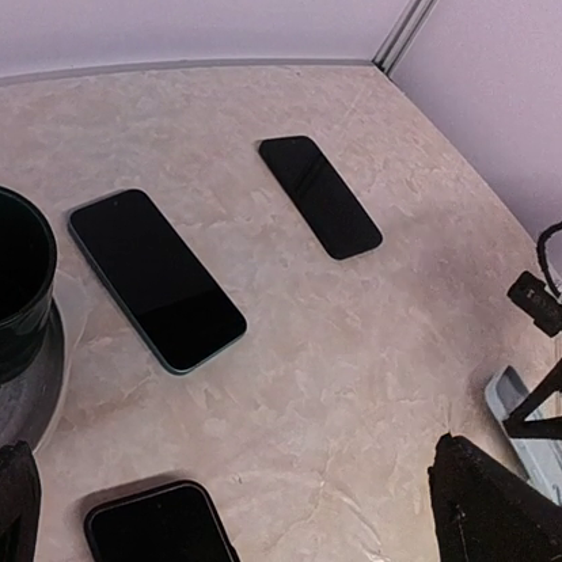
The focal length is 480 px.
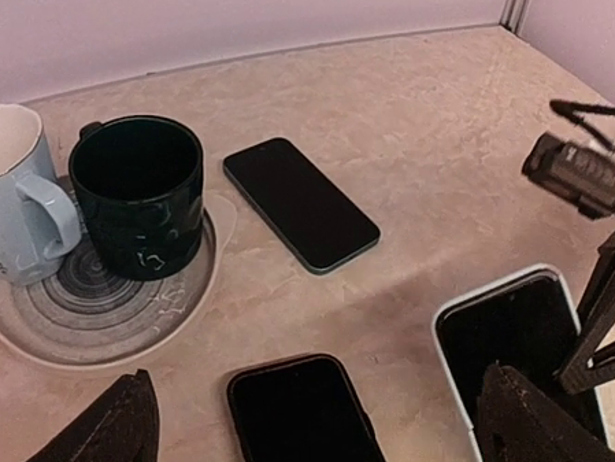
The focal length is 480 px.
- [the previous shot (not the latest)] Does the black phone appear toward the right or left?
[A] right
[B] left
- B
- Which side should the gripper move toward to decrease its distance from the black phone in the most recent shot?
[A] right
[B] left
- A
